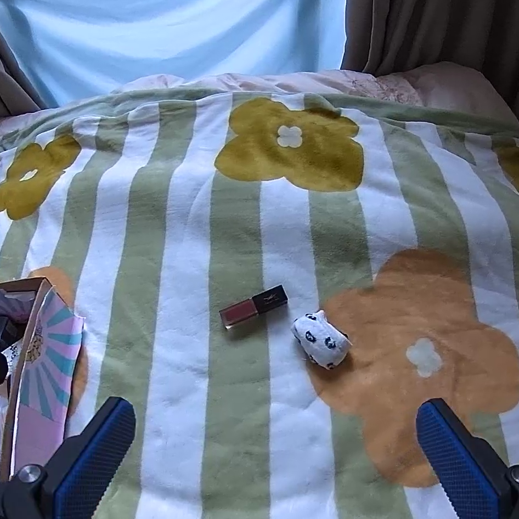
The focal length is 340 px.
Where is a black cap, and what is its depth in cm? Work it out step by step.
Pixel: (254, 305)
Endpoints: (221, 320), (285, 293)
Size in the image = √((285 - 221)² + (320 - 293)²) = 69 px
Real size ≈ 8.3 cm
Depth = focal length · real size / size in the image = 340 · 8.3 / 69 = 40.9 cm
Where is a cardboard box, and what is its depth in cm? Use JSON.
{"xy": [24, 366], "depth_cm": 28.0}
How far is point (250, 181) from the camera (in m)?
0.465
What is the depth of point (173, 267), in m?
0.445
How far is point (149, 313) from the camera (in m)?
0.420
